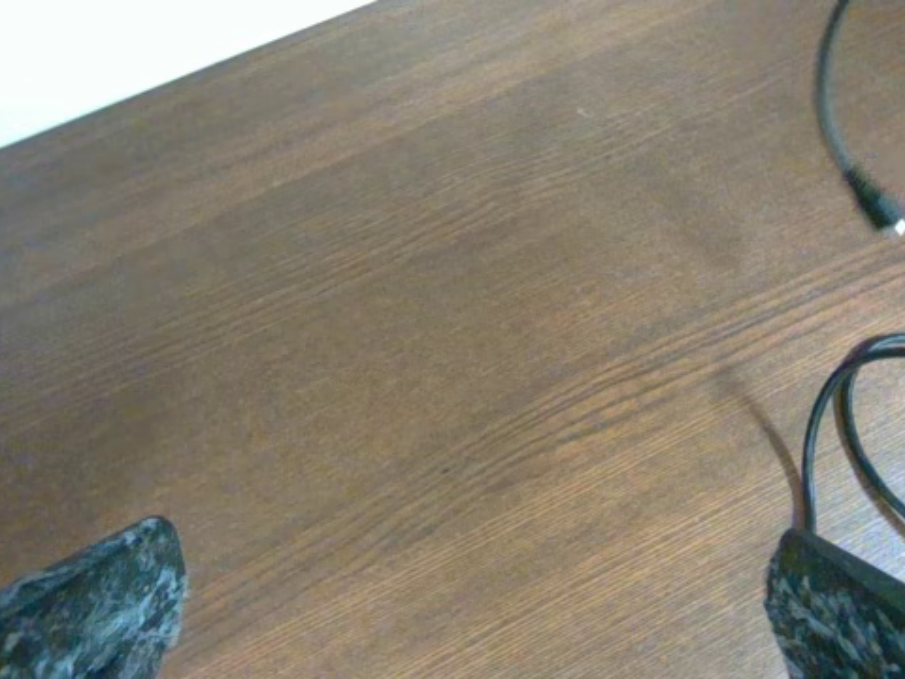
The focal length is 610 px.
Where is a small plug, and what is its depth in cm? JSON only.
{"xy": [883, 210], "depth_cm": 41.9}
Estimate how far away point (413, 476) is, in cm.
36.6
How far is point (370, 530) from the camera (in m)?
0.35
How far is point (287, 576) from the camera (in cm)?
34.7
